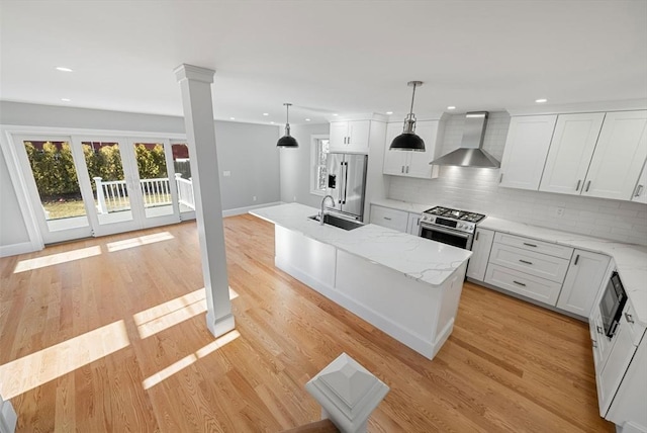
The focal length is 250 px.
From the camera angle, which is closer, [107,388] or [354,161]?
[107,388]

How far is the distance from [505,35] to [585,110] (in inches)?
99.4

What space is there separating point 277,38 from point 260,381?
8.08 ft

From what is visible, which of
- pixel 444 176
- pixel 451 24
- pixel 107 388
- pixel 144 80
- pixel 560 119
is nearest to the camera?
pixel 451 24

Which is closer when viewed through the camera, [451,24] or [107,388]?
[451,24]

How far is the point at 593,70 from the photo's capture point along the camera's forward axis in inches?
66.3

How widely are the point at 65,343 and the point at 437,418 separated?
11.1 ft

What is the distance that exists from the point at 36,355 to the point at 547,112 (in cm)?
588

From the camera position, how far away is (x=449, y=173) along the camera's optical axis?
4.12 meters

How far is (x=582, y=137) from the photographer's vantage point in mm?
2842

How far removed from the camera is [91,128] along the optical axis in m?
4.51

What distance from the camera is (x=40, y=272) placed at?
3.64 m

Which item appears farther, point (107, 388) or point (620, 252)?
point (620, 252)

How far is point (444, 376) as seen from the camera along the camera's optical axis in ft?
7.04

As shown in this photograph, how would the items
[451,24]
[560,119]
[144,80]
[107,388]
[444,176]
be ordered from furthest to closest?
[444,176]
[560,119]
[144,80]
[107,388]
[451,24]

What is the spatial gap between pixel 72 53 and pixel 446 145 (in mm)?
4403

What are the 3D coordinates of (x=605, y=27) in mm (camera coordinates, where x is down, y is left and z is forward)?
(-850, -1270, 1130)

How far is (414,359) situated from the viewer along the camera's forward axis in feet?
7.58

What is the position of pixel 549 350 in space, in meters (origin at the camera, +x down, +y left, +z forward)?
(1.31, -2.21, 2.45)

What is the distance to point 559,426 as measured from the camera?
1779mm

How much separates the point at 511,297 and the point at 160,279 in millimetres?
4790

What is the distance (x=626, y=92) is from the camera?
7.33ft

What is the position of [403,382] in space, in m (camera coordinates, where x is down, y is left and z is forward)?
(1.38, -0.67, 2.08)
